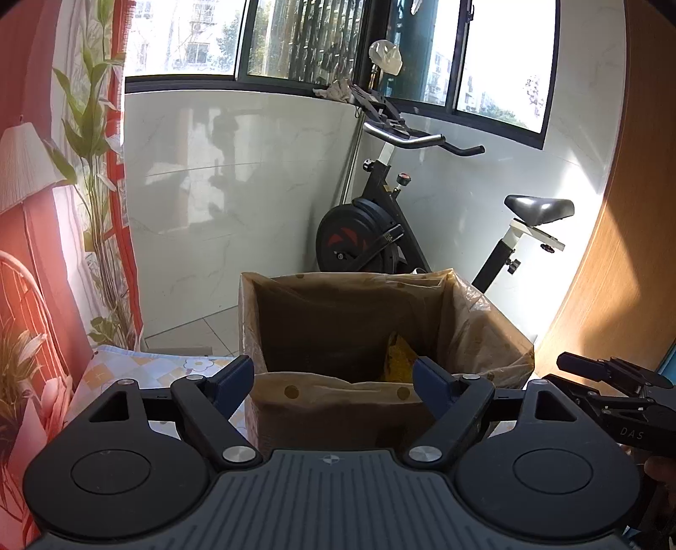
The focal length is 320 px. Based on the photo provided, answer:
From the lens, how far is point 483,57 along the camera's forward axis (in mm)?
1050

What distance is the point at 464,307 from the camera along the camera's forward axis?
412 mm

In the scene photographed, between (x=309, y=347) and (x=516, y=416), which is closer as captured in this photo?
(x=516, y=416)

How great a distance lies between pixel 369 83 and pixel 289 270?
111.3cm

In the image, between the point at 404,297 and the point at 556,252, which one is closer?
the point at 404,297

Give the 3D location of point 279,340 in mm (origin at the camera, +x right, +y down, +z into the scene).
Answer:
(-68, 71, 409)

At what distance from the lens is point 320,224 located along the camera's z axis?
1507mm

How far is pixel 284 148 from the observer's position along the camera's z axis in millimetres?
1285

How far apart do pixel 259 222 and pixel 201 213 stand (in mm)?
295

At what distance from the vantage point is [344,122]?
56.21 inches

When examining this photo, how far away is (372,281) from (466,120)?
1.209 m

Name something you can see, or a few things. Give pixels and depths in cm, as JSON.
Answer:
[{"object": "lined cardboard box", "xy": [372, 406], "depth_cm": 23.8}, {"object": "floral patterned cloth", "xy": [140, 368], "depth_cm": 47.9}, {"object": "yellow snack packet", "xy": [397, 358], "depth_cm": 42.8}]

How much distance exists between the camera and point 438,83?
50.61 inches

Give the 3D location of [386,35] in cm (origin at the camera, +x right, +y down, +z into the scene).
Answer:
(31.4, -144.3, 138.5)

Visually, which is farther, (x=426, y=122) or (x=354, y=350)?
(x=426, y=122)

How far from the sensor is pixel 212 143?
105.0 centimetres

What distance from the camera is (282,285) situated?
39.3cm

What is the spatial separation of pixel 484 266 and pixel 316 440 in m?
0.930
